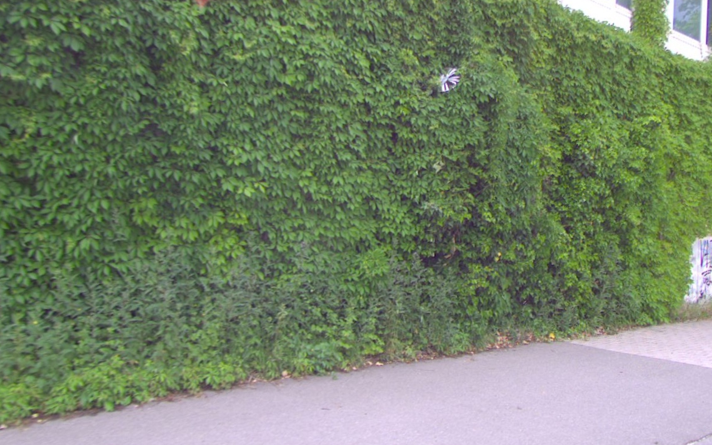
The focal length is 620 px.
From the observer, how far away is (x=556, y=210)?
9.29 meters

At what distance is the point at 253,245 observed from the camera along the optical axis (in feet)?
21.6

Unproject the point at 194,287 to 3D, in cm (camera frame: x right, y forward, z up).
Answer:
(-166, 622, -64)

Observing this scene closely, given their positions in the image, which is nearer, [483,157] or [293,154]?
[293,154]

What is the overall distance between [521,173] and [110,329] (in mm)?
5841

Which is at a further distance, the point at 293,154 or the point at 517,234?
the point at 517,234

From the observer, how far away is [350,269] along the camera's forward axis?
24.1 ft

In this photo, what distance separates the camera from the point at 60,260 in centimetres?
529

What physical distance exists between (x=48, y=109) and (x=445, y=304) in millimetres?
4938

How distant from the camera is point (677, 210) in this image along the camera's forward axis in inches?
490

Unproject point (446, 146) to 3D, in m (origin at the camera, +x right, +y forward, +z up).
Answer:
(1.13, 7.98, 0.92)

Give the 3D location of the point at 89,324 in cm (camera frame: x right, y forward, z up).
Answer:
(-226, 507, -83)

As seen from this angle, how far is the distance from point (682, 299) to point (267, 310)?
929 centimetres

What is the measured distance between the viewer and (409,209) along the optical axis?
25.9 feet

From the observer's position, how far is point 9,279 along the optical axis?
4967mm

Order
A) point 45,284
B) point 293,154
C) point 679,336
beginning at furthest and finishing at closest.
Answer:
point 679,336
point 293,154
point 45,284

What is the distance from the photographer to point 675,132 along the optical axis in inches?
485

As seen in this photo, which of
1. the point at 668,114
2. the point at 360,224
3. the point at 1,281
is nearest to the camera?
the point at 1,281

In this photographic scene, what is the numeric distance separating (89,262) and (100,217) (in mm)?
404

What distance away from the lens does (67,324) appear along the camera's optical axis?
516 centimetres

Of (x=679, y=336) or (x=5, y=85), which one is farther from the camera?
(x=679, y=336)

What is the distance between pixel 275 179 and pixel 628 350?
5.25m

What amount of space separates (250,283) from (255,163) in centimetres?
123
